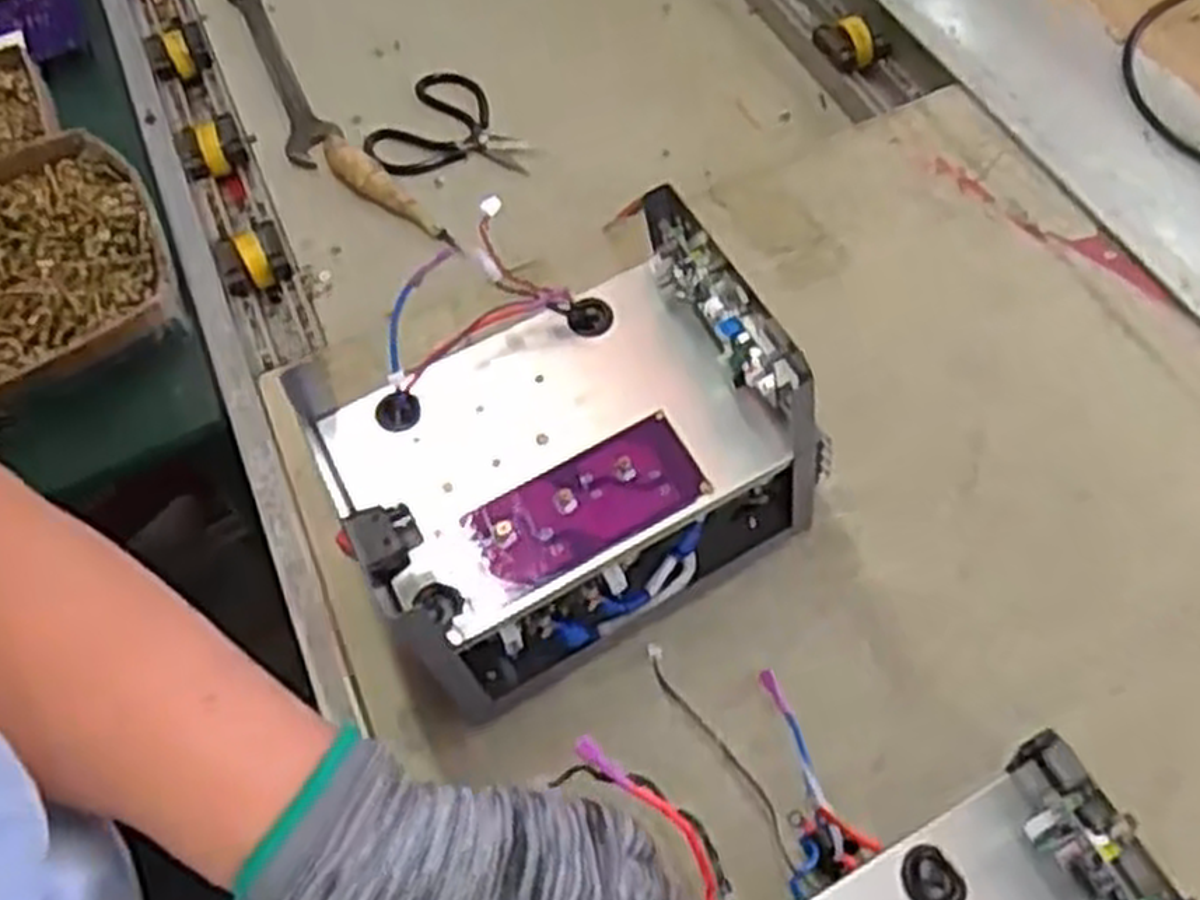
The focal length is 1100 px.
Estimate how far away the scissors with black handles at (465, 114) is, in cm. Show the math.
Edges: (369, 156), (528, 146)
Real size ~ 14.9 cm
Apparent size = sqrt((528 - 369)**2 + (156 - 146)**2) = 159 px
Distance = focal length * real size / apparent size = 1100 * 14.9 / 159 = 103.1 cm
